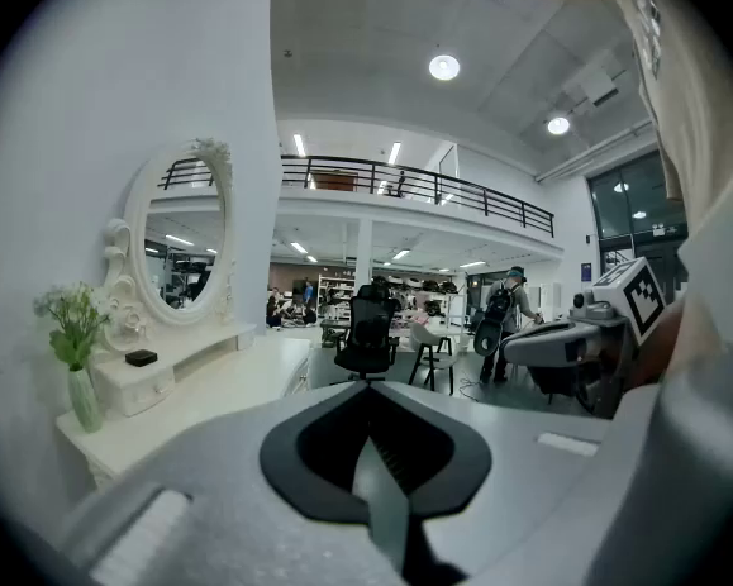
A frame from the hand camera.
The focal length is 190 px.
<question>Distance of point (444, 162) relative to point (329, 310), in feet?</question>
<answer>16.2 ft.</answer>
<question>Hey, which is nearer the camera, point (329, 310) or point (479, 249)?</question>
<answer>Point (479, 249).</answer>
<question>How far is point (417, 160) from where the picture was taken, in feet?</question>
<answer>14.4 ft.</answer>
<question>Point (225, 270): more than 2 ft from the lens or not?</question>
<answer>Yes.</answer>
